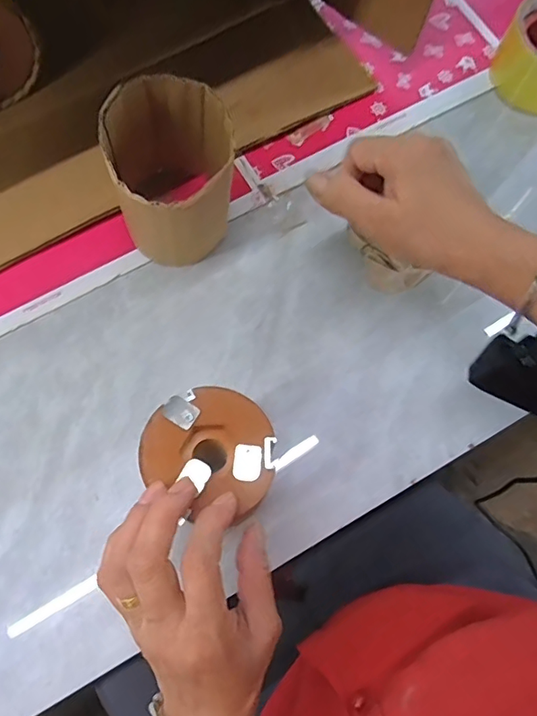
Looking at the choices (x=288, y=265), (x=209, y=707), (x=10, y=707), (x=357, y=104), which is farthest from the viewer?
(x=357, y=104)

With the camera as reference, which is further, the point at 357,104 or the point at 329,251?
the point at 357,104

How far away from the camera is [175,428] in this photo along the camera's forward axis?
278 mm

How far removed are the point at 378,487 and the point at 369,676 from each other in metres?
0.132

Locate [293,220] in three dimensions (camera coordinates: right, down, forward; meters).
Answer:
(0.021, -0.114, 0.449)

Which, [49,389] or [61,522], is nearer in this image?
[61,522]

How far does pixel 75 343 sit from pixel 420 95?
39.3 centimetres

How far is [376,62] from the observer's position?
1.718ft

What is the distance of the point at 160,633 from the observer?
0.219 m

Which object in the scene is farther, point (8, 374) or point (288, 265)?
point (288, 265)

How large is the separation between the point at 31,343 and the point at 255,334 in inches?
7.12

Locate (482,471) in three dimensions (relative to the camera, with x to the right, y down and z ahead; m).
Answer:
(0.491, 0.267, 1.128)

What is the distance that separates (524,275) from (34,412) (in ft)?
1.144

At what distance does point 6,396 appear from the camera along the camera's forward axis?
0.379 m

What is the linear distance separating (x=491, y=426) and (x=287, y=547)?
0.605 feet

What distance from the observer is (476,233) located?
300mm

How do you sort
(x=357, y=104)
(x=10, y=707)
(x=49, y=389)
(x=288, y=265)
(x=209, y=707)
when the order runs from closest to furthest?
(x=209, y=707), (x=10, y=707), (x=49, y=389), (x=288, y=265), (x=357, y=104)

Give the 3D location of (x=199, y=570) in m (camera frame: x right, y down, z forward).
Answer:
(-0.033, 0.101, 0.219)

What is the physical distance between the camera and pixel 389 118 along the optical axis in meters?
0.495

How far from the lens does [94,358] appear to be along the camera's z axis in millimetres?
395

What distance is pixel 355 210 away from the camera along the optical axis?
32.4cm

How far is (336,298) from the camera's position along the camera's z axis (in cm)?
42.4

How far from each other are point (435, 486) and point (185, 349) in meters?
0.272
